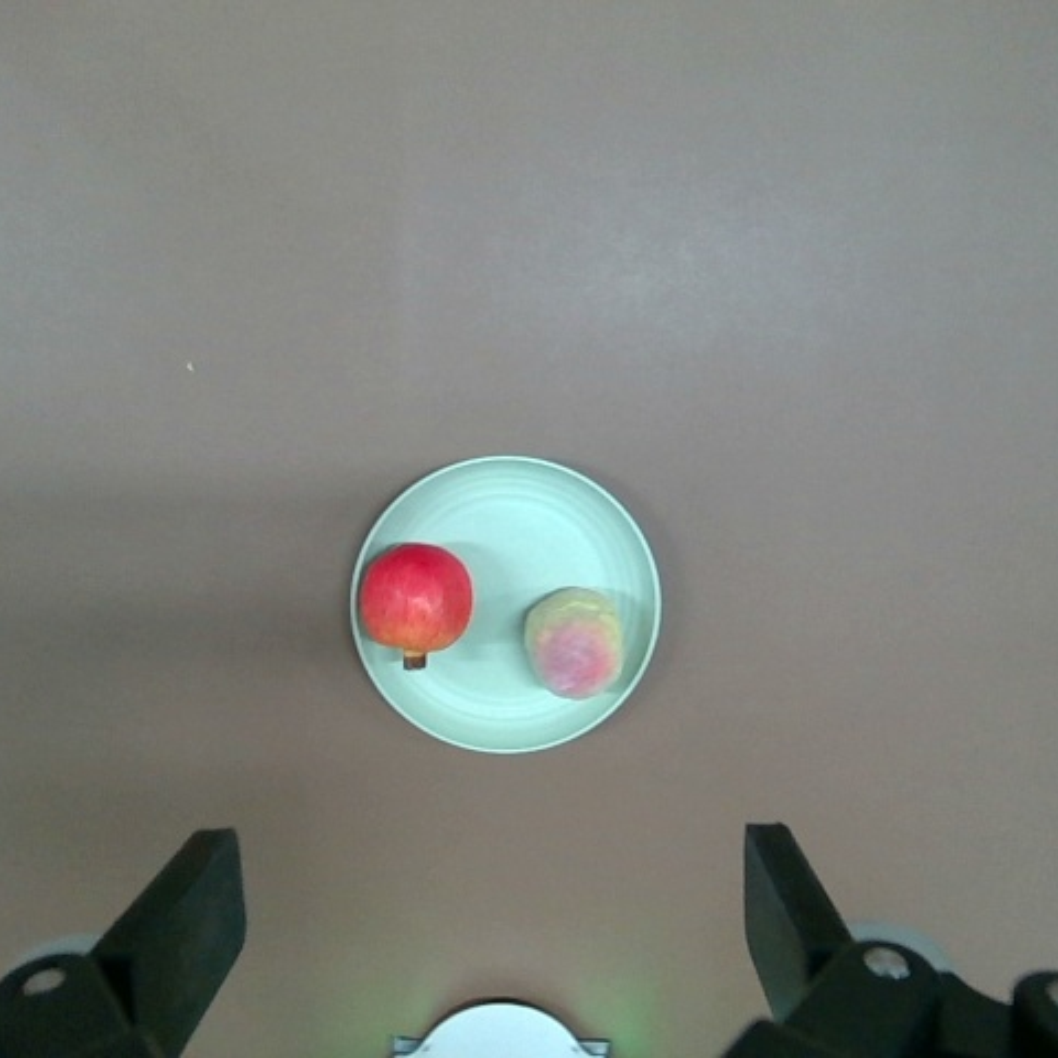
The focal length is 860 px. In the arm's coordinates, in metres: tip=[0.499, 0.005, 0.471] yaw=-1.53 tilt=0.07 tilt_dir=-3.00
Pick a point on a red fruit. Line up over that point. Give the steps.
Red fruit: pixel (415, 594)
Where the gripper would land: (524, 497)
Offset right in the picture ≈ -0.073 m
Offset up in the picture ≈ -0.056 m
Picture right, in the arm's axes = (cos(yaw), sin(yaw)) = (cos(-1.53), sin(-1.53)) = (0.041, -0.999)
Picture up, in the arm's axes = (-sin(yaw), cos(yaw)) = (0.999, 0.041)
Move = offset right × picture right + offset up × picture up = -0.073 × (0.041, -0.999) + (-0.056) × (0.999, 0.041) = (-0.059, 0.071) m
Target = tip + move = (0.499, 0.005) + (-0.059, 0.071) = (0.440, 0.076) m
Length of the move = √((-0.059)² + 0.071²) = 0.092 m
Lined up already (within 0.02 m)? 0.092 ≥ 0.02, so no
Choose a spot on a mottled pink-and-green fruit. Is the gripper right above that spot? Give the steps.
Mottled pink-and-green fruit: pixel (571, 627)
Where the gripper would land: (524, 497)
Offset right in the picture ≈ 0.033 m
Offset up in the picture ≈ -0.082 m
Picture right, in the arm's axes = (cos(yaw), sin(yaw)) = (cos(-1.53), sin(-1.53)) = (0.041, -0.999)
Picture up, in the arm's axes = (-sin(yaw), cos(yaw)) = (0.999, 0.041)
Move = offset right × picture right + offset up × picture up = 0.033 × (0.041, -0.999) + (-0.082) × (0.999, 0.041) = (-0.081, -0.036) m
Target = tip + move = (0.499, 0.005) + (-0.081, -0.036) = (0.418, -0.031) m
Length of the move = √((-0.081)² + (-0.036)²) = 0.089 m
Lined up (within 0.02 m)? 0.089 ≥ 0.02, so no
